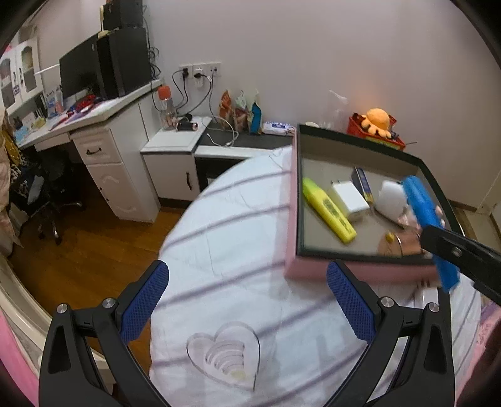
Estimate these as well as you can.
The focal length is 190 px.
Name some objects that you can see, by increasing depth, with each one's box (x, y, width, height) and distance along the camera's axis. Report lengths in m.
1. blue plastic object: [327, 262, 49, 81]; 0.065 m
2. blue plastic object: [120, 262, 49, 82]; 0.065 m
3. white charger: [328, 181, 42, 41]; 0.231 m
4. yellow highlighter: [302, 178, 54, 66]; 0.237 m
5. pink box: [284, 125, 178, 160]; 0.320 m
6. white drawer cabinet: [74, 129, 47, 36]; 0.668 m
7. orange octopus plush: [361, 108, 31, 31]; 0.792 m
8. white drawer cabinet: [87, 163, 59, 57]; 0.837 m
9. red box: [346, 113, 60, 38]; 0.915 m
10. white charger: [194, 67, 10, 21]; 0.915 m
11. clear bottle: [158, 85, 19, 45]; 0.957 m
12. white drawer cabinet: [143, 153, 57, 48]; 0.989 m

